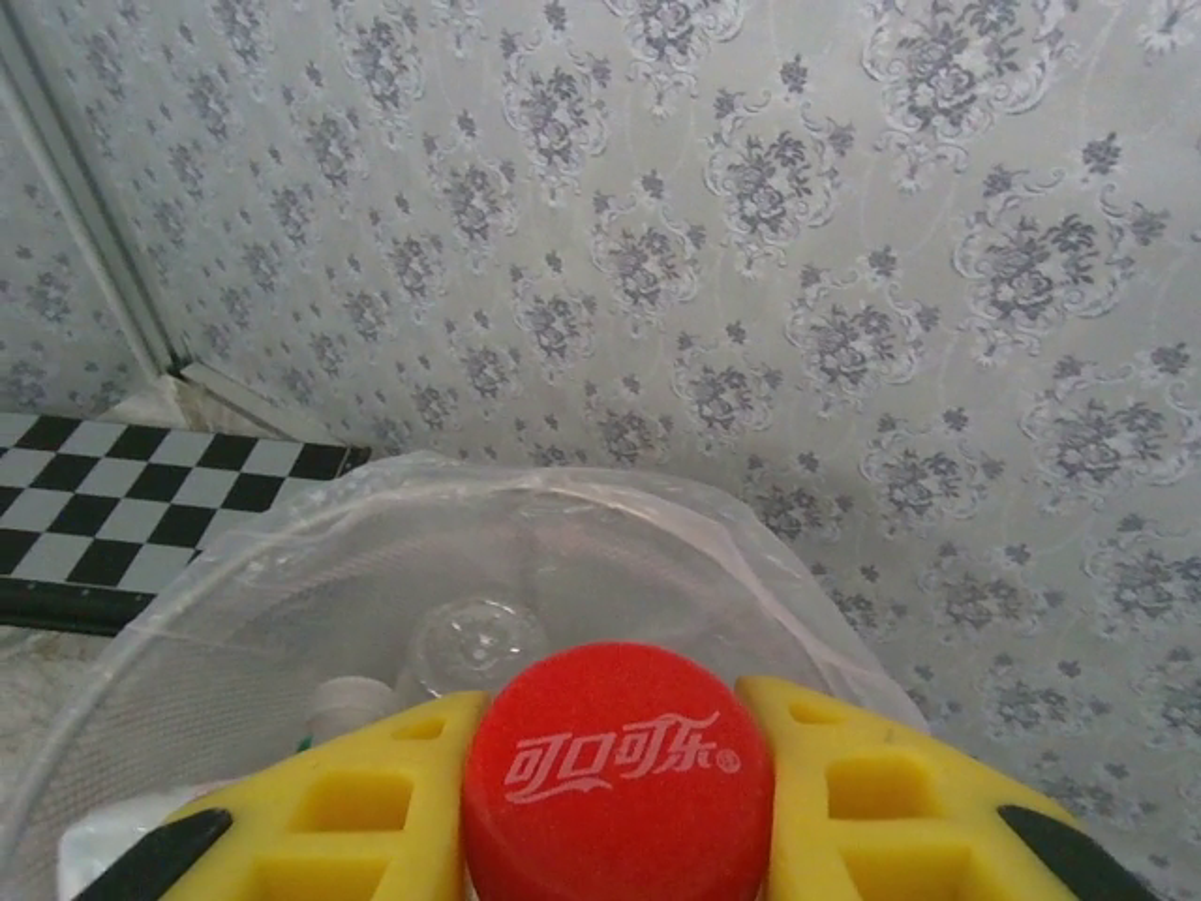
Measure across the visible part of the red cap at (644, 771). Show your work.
Real size ≈ 2.9 cm
Edges: (464, 771), (772, 771)
Size in pixels = 772 - 464 = 308 px
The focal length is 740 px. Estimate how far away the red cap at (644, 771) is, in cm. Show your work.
Depth = focal length * real size / size in pixels = 740 * 2.9 / 308 = 7.0 cm
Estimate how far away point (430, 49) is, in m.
0.38
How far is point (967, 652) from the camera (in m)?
0.44
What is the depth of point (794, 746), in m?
0.07
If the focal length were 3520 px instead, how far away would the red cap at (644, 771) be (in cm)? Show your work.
Depth = focal length * real size / size in pixels = 3520 * 2.9 / 308 = 33.1 cm
